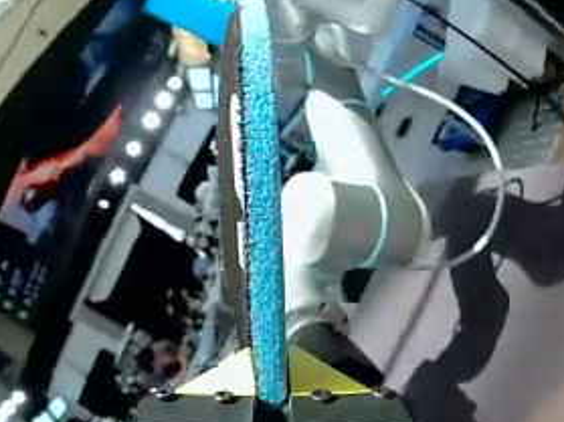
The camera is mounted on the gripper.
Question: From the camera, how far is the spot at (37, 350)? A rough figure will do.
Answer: Around 4.5m.

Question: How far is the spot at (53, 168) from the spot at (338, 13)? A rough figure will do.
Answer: Around 5.3m.

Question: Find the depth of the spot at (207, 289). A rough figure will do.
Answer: Around 4.7m.

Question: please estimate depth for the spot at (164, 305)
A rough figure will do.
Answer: Around 4.9m.

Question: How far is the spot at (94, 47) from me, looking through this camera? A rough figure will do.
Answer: Around 4.9m.

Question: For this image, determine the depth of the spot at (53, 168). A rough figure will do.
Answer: Around 4.8m.

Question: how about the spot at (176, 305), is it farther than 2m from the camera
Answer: Yes.

